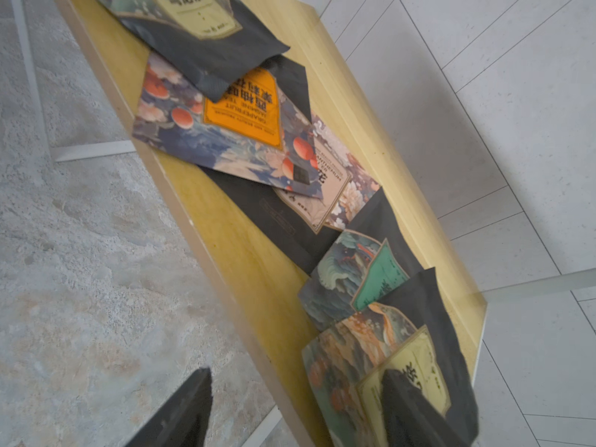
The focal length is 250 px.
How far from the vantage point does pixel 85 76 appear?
10.67 inches

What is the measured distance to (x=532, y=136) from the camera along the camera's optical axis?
312 millimetres

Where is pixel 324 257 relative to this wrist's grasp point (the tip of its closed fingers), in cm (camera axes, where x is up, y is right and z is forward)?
(4.1, 1.2, 1.7)

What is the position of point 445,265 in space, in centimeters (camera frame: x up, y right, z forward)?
(-3.0, 11.3, 19.2)

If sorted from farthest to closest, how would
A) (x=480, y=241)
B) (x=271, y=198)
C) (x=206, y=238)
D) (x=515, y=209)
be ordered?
(x=480, y=241)
(x=515, y=209)
(x=271, y=198)
(x=206, y=238)

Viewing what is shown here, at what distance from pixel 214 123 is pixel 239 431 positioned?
23.3 centimetres

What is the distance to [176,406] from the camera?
7.0 centimetres

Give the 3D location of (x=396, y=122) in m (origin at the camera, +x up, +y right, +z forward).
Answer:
(0.147, 0.155, 0.405)

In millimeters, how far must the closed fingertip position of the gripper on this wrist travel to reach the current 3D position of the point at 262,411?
177

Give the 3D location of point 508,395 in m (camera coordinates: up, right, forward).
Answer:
(-0.246, 0.325, 0.376)

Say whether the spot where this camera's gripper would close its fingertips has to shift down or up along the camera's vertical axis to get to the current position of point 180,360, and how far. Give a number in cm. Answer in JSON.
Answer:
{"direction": "down", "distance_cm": 5.4}

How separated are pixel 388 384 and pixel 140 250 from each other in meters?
0.232

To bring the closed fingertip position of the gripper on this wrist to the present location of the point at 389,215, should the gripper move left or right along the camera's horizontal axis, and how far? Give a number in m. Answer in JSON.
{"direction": "right", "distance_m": 0.055}

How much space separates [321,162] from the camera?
142 millimetres

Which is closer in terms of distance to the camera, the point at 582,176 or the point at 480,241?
the point at 582,176

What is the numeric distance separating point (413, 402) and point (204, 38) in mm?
154

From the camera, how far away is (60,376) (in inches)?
6.50

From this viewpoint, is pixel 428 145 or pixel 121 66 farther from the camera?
pixel 428 145

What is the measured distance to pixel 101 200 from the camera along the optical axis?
22.8 cm

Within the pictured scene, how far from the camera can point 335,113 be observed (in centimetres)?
18.0

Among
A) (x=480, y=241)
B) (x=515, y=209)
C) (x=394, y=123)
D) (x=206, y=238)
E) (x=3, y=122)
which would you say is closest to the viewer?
(x=206, y=238)

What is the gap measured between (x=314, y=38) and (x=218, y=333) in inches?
10.04

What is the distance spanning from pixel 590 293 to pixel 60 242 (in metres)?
0.559

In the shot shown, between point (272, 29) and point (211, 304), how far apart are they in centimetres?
21.8

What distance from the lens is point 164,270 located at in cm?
23.2

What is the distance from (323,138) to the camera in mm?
154

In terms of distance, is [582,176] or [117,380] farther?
[582,176]
